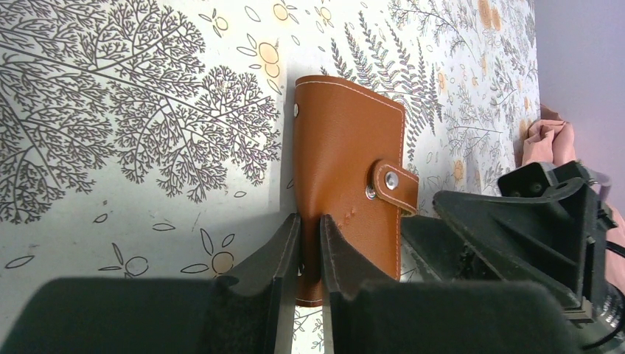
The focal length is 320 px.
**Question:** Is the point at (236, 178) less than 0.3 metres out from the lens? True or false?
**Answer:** true

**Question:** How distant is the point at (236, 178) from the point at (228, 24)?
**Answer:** 66 millimetres

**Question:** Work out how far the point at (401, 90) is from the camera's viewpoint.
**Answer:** 228 millimetres

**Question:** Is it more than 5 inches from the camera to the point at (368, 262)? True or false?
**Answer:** false

